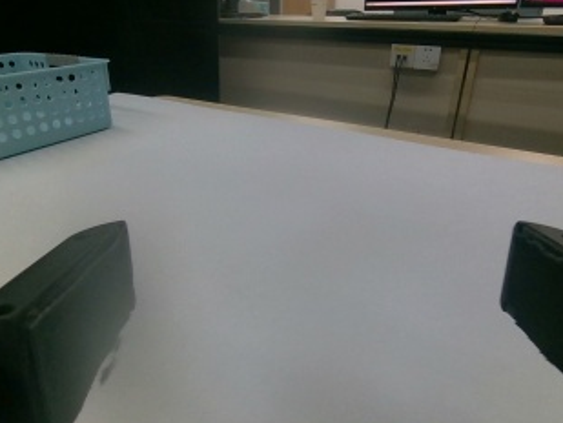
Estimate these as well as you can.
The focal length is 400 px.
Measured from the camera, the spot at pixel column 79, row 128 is 47.4 cm away.
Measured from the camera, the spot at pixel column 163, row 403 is 16.7 cm away.
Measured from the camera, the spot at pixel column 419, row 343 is 19.4 cm away.
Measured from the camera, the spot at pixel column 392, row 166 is 39.3 cm away.
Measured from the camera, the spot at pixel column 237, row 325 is 20.7 cm away.
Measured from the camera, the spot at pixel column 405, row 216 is 30.5 cm away.
